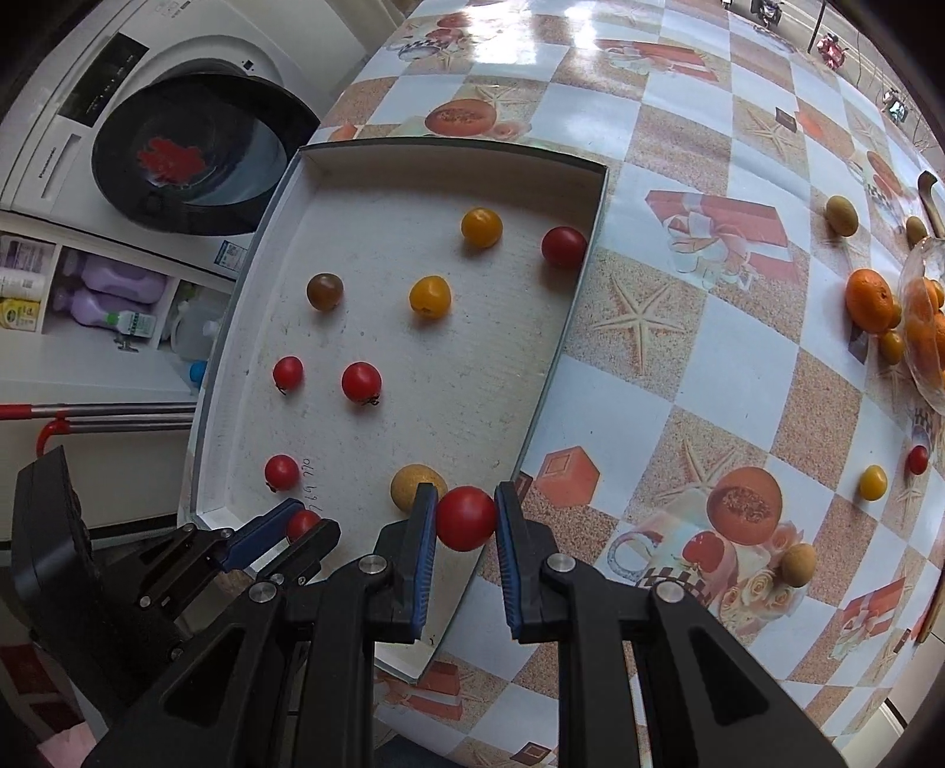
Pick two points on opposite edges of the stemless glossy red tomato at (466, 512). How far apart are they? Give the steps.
Actual span ≈ 2.2 cm
Edge pixels: (466, 485), (466, 552)
Apparent span = 552 - 485 = 67 px
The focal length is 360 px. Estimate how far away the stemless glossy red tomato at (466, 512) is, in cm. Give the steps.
Depth = focal length × actual span / apparent span = 360 × 2.2 / 67 = 11.8 cm
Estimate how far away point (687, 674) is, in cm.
4.0
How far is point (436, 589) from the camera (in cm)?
18.9
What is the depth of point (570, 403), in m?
0.175
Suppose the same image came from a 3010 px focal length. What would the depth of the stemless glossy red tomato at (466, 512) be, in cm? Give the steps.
Depth = focal length × actual span / apparent span = 3010 × 2.2 / 67 = 98.8 cm
